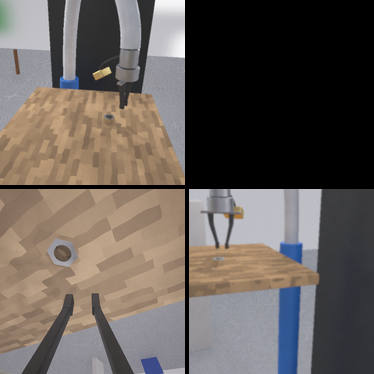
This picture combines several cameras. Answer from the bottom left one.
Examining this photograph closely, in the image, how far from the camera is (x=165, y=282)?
0.173 meters

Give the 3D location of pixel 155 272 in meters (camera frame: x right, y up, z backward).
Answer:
(0.093, 0.014, -0.161)

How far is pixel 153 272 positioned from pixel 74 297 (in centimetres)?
13.3

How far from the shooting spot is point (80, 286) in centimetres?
17.3

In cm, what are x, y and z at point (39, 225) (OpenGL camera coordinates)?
(-6.3, 6.7, -11.6)

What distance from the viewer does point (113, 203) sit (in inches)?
4.23

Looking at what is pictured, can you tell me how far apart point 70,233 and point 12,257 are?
9.2 centimetres

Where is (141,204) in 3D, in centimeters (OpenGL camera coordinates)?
(5.2, 8.1, -10.9)

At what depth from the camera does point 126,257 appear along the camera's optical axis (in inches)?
5.71

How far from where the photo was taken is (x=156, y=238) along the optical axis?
13.1 centimetres

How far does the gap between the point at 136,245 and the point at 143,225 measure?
0.024 m

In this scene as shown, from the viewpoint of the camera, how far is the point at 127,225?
0.121m

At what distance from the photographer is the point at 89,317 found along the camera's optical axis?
8.76 inches

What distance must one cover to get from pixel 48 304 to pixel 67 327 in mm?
83

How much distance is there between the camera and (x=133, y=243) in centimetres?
13.3

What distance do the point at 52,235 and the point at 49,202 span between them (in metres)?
0.034

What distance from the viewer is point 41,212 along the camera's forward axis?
4.29 inches
